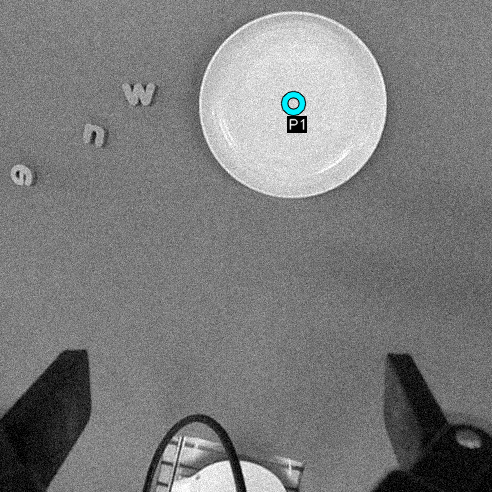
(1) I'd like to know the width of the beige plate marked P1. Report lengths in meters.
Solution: 0.201
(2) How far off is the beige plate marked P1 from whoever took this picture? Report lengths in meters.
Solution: 0.555
